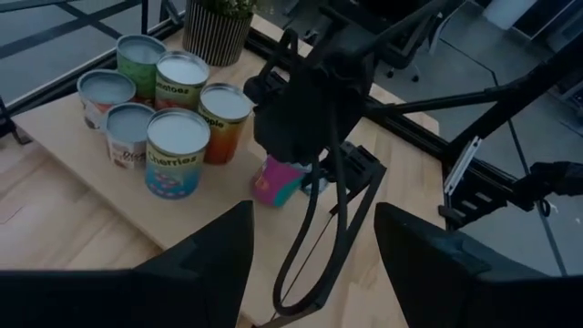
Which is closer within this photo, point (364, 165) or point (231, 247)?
point (231, 247)

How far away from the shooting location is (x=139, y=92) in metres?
0.41

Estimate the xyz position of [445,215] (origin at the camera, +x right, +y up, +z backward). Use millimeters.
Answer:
(337, -107, -649)

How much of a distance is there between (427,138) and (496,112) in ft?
0.57

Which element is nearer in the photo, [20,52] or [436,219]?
[436,219]

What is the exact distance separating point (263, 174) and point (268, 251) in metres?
0.10

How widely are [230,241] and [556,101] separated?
6.89m

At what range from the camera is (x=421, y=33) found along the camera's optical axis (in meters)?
0.22

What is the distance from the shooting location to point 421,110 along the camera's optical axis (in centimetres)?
70.8

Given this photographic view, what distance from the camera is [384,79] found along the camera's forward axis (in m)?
2.97

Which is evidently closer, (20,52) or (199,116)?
(199,116)

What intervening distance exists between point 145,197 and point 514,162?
3.62 m

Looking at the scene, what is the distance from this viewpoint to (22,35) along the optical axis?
1.64m

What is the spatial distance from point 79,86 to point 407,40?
373 mm

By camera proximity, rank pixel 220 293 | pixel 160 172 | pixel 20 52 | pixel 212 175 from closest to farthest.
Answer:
pixel 220 293
pixel 160 172
pixel 212 175
pixel 20 52

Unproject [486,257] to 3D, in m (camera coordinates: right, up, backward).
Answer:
(0.044, -0.020, -0.066)

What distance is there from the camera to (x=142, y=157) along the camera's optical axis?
36.9 centimetres

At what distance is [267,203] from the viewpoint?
16.99 inches

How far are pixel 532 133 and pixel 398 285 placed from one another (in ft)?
15.62

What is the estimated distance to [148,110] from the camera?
1.234 ft

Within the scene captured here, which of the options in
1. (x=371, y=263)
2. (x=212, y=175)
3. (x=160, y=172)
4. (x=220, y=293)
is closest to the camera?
(x=220, y=293)

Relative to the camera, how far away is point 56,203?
36.1cm

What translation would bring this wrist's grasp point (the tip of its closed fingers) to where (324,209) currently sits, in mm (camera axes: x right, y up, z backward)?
(40, -48, -362)

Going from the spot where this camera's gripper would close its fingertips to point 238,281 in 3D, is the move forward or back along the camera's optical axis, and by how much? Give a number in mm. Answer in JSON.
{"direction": "back", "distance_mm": 27}

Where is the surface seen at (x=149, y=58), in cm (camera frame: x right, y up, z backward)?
(-19.8, 14.9, -40.4)

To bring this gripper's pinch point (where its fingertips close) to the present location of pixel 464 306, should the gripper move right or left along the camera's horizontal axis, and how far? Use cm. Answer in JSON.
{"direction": "right", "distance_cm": 2.6}

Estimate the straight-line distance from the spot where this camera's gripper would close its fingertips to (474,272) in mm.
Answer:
57
